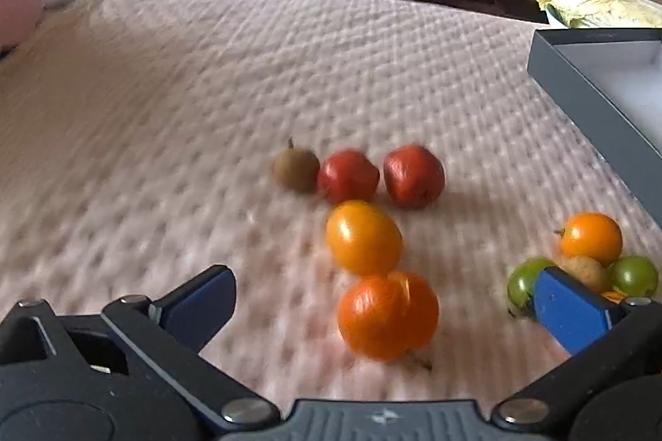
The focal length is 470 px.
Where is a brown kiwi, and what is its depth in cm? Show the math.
Position in the image: (297, 168)
Endpoints: (276, 157), (316, 181)
Size in the image = √((316 - 276)² + (181 - 157)²) = 47 px
Actual size ≈ 2.6 cm
Depth = focal length × actual size / size in the image = 470 × 2.6 / 47 = 26.0 cm
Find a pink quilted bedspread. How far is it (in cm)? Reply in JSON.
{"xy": [147, 119], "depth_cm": 29.1}
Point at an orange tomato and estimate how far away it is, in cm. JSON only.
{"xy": [365, 236], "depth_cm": 20.7}
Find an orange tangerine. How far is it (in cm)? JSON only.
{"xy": [389, 315], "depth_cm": 16.6}
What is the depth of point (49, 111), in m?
0.277
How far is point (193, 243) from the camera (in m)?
0.216
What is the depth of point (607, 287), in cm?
21.3
